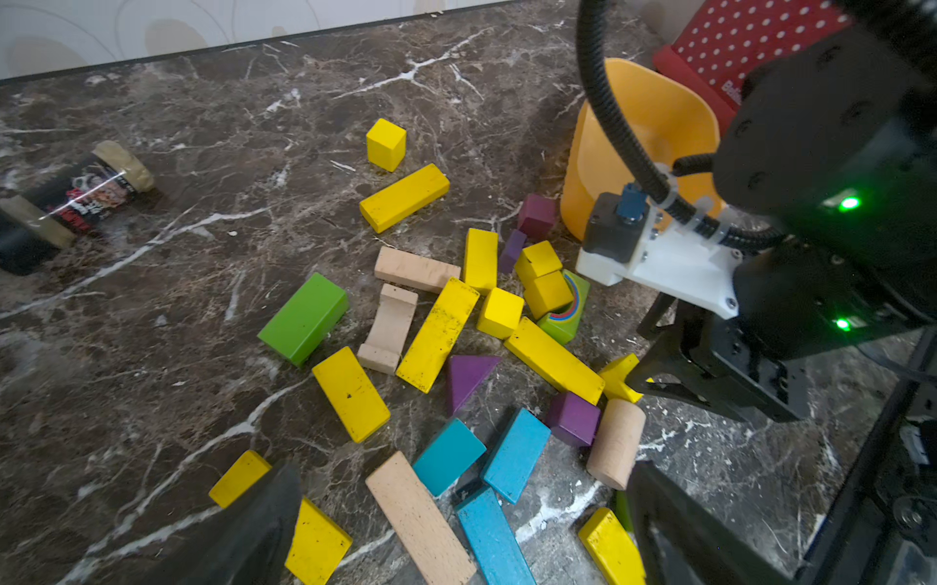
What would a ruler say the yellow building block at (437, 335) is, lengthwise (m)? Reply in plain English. Best guess, 0.09 m.
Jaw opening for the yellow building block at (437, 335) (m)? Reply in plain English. It's about 0.03 m across.
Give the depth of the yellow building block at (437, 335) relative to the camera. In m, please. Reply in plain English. Depth: 0.27 m.
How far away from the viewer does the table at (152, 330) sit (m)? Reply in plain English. It's 0.25 m away.
